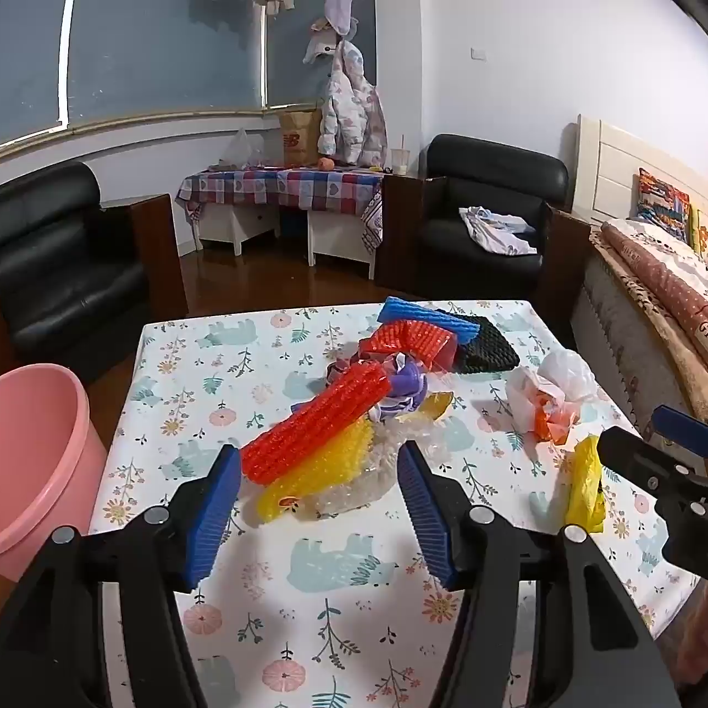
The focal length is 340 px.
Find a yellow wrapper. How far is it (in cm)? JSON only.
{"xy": [337, 462], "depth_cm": 16.5}
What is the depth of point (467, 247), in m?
1.212
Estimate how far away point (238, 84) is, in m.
1.760
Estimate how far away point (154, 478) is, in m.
0.223
